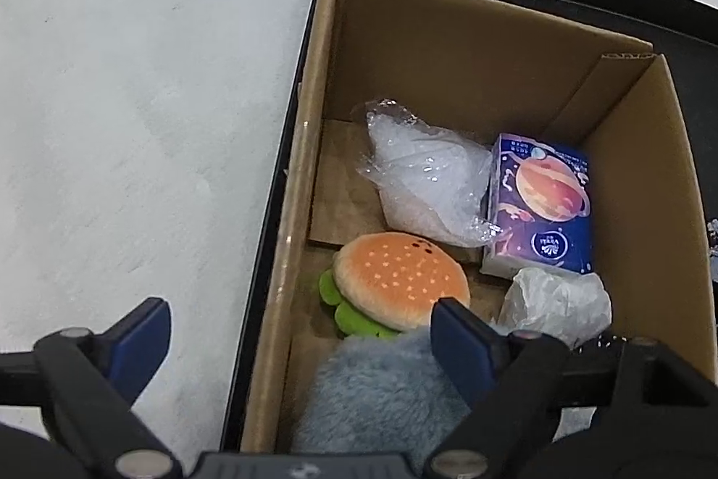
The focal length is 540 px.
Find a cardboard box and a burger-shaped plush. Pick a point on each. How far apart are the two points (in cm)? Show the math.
Cardboard box: pixel (484, 69), depth ~ 22.7 cm
Burger-shaped plush: pixel (383, 285), depth ~ 20.6 cm
Difference across the image ~ 10.3 cm
Depth difference = 22.7 - 20.6 = 2.1 cm
Distance = sqrt(difference across the image**2 + depth difference**2) = sqrt(10.3**2 + 2.1**2) = 10.5 cm
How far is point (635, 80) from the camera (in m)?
0.211
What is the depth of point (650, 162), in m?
0.195
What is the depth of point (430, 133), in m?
0.239
